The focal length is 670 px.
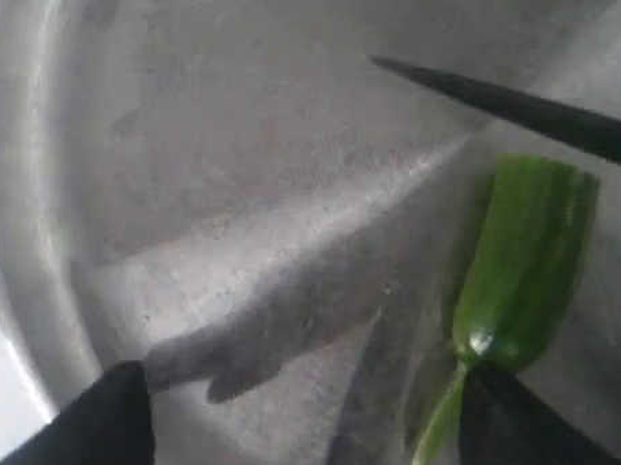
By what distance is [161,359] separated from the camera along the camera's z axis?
0.567 feet

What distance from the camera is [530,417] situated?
9.5 centimetres

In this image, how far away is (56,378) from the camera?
167mm

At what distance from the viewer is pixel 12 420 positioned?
0.596 feet

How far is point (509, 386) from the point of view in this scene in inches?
4.13
